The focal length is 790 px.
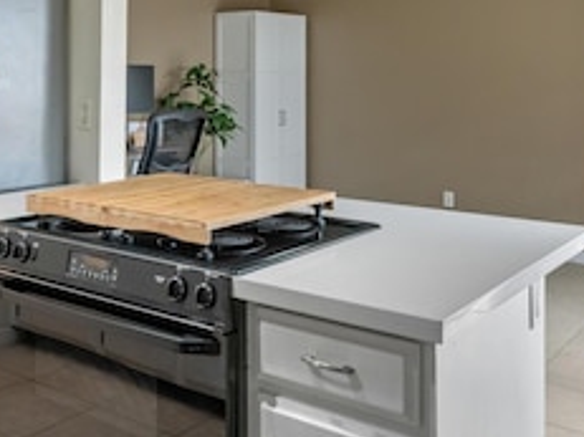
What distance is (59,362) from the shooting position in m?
1.90

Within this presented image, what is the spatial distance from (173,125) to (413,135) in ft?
11.7

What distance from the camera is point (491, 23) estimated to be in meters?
5.96

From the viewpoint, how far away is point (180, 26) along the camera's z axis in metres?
5.97

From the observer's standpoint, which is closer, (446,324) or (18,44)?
(446,324)

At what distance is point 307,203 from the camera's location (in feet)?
6.62

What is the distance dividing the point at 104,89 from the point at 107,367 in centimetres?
127

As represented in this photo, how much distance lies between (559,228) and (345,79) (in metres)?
4.70

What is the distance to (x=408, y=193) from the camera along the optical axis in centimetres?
651

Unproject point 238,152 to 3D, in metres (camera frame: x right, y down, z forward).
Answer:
(-0.44, -0.53, 6.26)

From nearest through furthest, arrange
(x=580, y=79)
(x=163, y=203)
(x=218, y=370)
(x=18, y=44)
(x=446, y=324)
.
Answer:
(x=446, y=324) → (x=218, y=370) → (x=163, y=203) → (x=18, y=44) → (x=580, y=79)

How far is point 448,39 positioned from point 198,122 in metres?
3.33

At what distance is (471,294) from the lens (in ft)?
4.92

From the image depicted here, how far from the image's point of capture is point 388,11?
6.39 m

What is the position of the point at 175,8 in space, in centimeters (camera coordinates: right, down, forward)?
(-90, -161, 590)

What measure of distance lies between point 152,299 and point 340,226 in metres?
0.60

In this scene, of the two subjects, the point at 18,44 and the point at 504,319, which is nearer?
the point at 504,319

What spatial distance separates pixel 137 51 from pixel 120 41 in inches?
114

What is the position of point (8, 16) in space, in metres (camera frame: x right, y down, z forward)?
(-0.94, -0.67, 2.48)

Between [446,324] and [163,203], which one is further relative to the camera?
[163,203]

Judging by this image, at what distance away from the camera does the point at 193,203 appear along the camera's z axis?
6.34ft

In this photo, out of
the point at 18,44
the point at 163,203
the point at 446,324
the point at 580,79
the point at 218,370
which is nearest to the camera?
the point at 446,324

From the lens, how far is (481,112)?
241 inches
